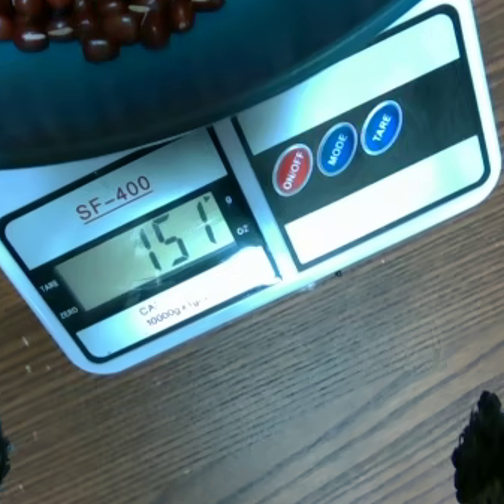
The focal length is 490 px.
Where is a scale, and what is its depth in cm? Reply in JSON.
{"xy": [153, 238], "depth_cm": 14.5}
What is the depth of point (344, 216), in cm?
15.1
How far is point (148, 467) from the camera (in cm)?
18.9
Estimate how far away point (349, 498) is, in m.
0.20
